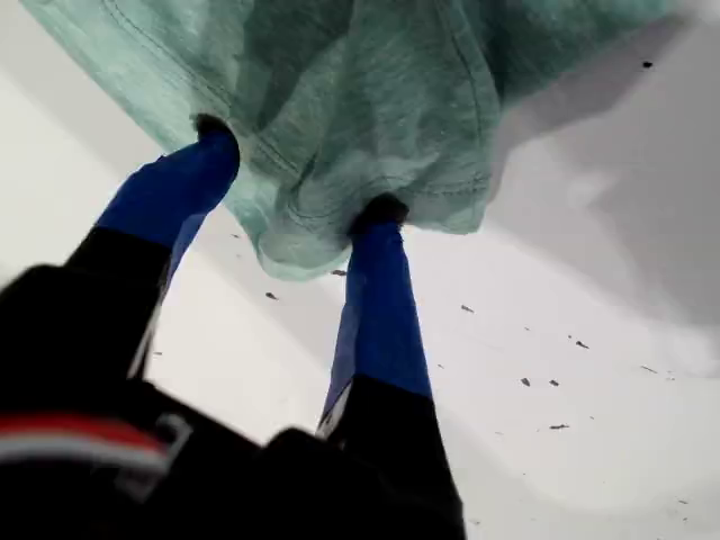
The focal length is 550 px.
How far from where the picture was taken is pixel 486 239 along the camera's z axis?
0.522 ft

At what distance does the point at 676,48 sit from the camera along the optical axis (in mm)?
109

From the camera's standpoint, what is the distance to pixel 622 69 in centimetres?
11.6

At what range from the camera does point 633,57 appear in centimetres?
11.3

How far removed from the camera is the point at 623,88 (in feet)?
0.387

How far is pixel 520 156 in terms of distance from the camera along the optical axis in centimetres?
13.7

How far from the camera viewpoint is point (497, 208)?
151 mm
